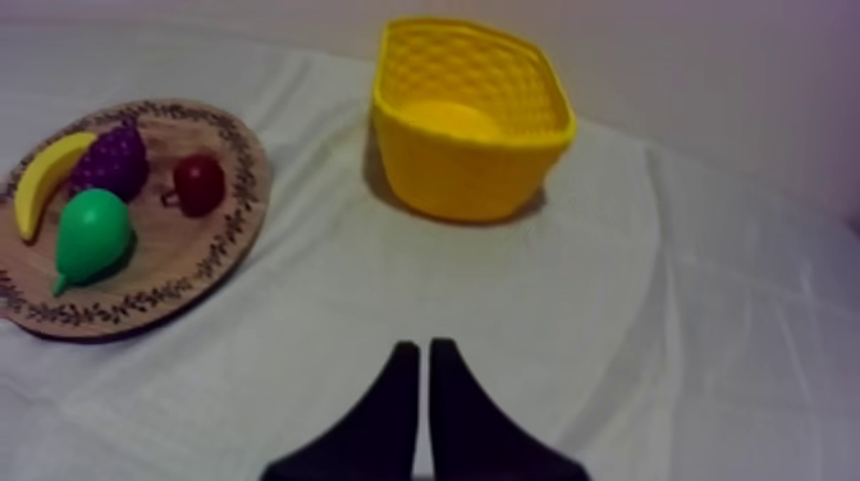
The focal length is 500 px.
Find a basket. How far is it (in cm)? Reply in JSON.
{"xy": [472, 115], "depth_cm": 57.3}
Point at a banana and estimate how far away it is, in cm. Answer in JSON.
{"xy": [49, 169], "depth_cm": 36.0}
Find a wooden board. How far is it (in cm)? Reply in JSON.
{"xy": [190, 251], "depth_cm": 36.6}
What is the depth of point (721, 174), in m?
0.62
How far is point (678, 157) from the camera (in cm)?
61.9
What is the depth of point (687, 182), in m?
0.59
